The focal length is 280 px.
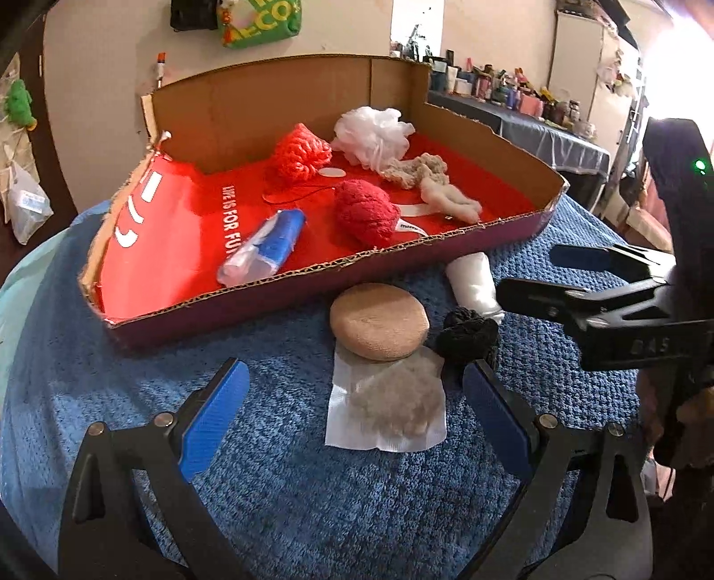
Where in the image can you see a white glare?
(682,48)

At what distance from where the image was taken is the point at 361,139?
279 millimetres

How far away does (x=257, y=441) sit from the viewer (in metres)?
0.109

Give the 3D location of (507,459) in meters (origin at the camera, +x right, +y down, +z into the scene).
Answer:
(0.048, 0.054, 0.063)

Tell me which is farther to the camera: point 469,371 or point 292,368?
point 292,368

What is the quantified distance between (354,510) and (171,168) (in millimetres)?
353

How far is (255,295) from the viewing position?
0.127 meters

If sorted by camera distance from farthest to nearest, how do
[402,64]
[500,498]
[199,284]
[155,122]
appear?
[402,64]
[155,122]
[199,284]
[500,498]

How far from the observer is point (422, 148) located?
1.128 ft

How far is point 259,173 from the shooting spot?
0.965 feet

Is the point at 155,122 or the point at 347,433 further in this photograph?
the point at 155,122

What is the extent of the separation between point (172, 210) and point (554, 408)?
327mm

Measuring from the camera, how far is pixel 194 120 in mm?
245

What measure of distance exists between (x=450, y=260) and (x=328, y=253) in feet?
0.284

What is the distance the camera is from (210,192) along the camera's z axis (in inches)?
10.40

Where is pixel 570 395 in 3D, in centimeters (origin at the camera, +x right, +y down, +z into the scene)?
(13.5, 6.9, 12.2)

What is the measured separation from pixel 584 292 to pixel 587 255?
10.3cm

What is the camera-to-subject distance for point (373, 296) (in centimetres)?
16.0

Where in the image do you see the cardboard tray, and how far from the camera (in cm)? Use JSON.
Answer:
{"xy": [313, 285], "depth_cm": 14.2}
